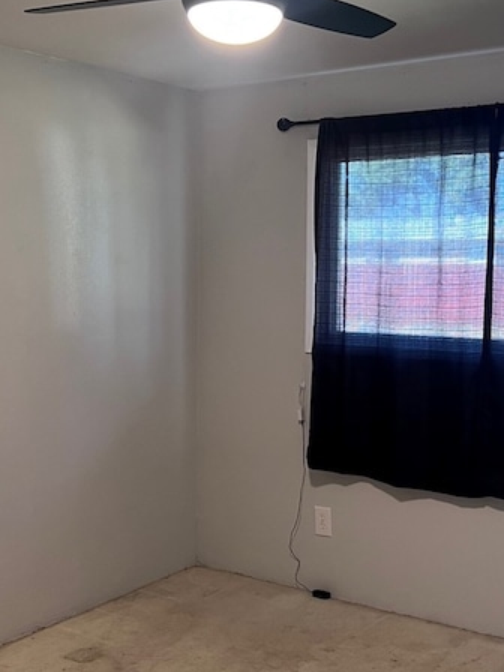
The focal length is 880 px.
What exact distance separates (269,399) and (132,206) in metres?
1.09

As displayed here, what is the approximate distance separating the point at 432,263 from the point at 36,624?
2152 millimetres

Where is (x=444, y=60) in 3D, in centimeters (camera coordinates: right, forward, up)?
(78, 355, 112)

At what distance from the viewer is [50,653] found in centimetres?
337

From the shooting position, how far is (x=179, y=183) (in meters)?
4.19

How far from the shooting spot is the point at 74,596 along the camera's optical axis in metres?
3.76

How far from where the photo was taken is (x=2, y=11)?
2.86 meters

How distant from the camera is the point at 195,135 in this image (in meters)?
4.26

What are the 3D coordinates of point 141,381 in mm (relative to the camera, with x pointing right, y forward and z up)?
(-502, 4056, -207)

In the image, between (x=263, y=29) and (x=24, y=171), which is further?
(x=24, y=171)

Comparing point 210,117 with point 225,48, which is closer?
point 225,48

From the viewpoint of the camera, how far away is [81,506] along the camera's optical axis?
3.78 meters

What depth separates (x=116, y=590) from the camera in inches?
156

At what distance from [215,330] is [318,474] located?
866mm

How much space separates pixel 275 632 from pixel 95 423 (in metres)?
1.14

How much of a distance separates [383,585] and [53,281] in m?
1.91

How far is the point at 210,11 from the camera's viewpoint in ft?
6.72

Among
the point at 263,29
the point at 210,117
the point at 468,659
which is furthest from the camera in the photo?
the point at 210,117

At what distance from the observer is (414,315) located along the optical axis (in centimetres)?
358

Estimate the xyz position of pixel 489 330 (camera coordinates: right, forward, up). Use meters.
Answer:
(0.92, 3.39, 0.02)

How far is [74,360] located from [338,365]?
1.12 m

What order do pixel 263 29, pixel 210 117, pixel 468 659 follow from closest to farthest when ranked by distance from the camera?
1. pixel 263 29
2. pixel 468 659
3. pixel 210 117
